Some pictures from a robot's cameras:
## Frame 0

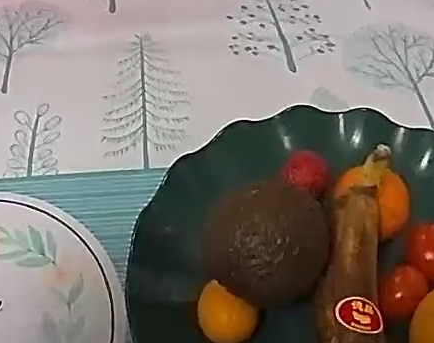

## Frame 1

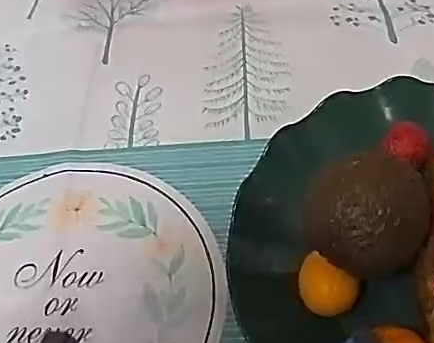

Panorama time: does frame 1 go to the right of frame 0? No.
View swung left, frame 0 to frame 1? Yes.
